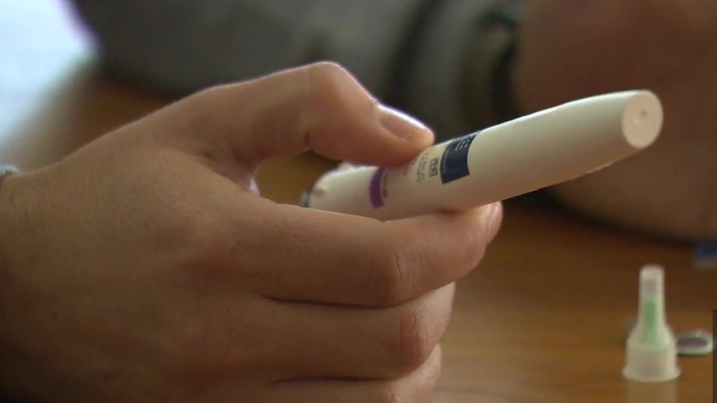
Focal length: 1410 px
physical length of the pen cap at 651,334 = 3.8 cm
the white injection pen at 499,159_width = 2.0 cm
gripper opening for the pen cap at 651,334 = 1.4 cm
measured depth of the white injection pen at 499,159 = 39.2 cm
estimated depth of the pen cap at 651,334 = 46.3 cm
